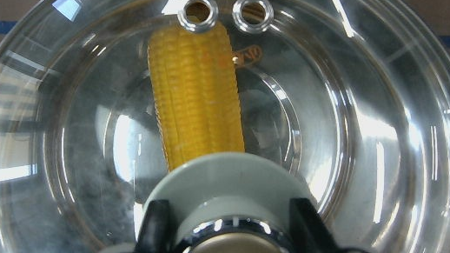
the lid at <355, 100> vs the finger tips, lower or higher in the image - Higher.
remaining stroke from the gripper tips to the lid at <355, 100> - 7.6 centimeters.
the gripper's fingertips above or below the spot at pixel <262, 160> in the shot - Below.
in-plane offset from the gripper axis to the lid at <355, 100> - 7.9 centimeters right, 3.6 centimeters up.
